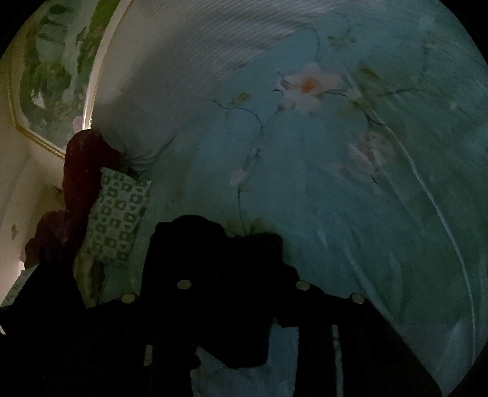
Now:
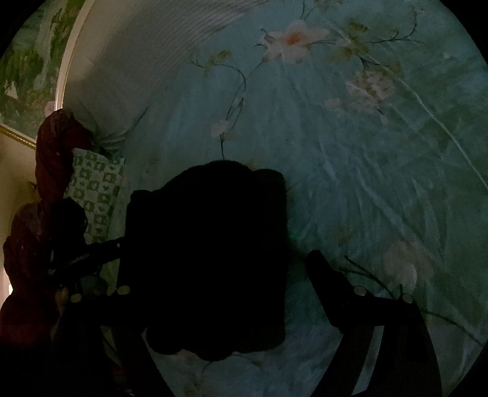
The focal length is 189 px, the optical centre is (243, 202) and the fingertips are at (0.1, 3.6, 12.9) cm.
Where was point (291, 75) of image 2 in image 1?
[302, 129]
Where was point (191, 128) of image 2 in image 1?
[213, 169]
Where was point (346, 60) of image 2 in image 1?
[352, 116]
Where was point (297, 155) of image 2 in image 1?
[297, 217]
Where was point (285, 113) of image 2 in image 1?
[292, 171]
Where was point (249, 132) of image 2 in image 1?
[261, 185]
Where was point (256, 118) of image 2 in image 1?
[268, 172]
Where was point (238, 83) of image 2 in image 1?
[256, 131]
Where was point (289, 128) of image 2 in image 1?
[294, 188]
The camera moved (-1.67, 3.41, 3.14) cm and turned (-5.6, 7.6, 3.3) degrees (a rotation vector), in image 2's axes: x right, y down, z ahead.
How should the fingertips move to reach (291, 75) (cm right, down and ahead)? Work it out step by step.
In image 1: (302, 129)
Lens distortion: too large to triangulate
Depth by eye: about 17.2 cm
Right of the camera: about 5.3 cm
Down from the camera: about -14.3 cm
From the fingertips = (right, down, depth) - fingertips = (5.3, -14.3, 17.2) - (0.1, 3.6, 12.9) = (5.2, -17.9, 4.3) cm
Would closing now pinch that exact spot? no
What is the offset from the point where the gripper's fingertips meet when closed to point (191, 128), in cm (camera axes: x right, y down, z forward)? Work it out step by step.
In image 1: (213, 169)
Lens distortion: too large to triangulate
Depth by eye: about 27.4 cm
Right of the camera: about -8.3 cm
Down from the camera: about -11.8 cm
From the fingertips = (right, down, depth) - fingertips = (-8.3, -11.8, 27.4) - (0.1, 3.6, 12.9) = (-8.4, -15.4, 14.5) cm
Would closing now pinch that exact spot? no
